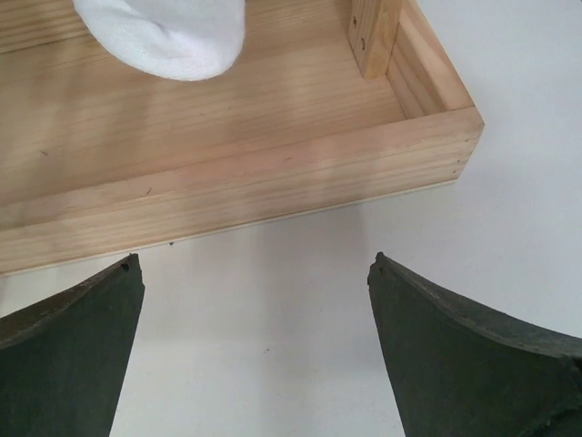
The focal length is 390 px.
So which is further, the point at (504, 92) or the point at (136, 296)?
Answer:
the point at (504, 92)
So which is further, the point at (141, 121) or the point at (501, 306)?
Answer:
the point at (141, 121)
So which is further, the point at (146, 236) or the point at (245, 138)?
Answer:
the point at (245, 138)
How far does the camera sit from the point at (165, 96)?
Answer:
293 millimeters
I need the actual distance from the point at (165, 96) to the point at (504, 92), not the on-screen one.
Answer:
245 millimeters
